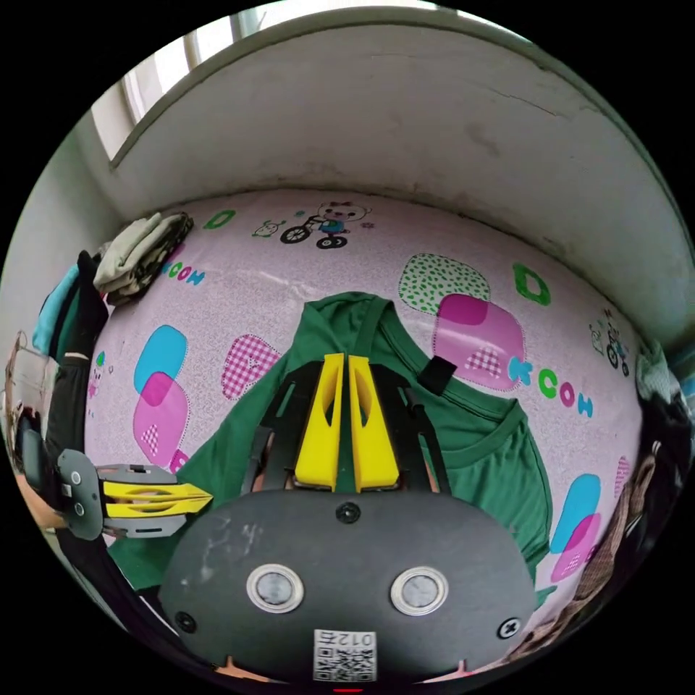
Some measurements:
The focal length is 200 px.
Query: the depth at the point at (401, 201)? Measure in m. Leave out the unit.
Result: 0.337
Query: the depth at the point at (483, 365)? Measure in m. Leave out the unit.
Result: 0.200
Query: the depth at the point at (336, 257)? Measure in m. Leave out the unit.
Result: 0.275
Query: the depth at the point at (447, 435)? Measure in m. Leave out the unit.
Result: 0.173
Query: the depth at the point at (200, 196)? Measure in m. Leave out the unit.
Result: 0.450
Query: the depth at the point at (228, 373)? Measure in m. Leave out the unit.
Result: 0.214
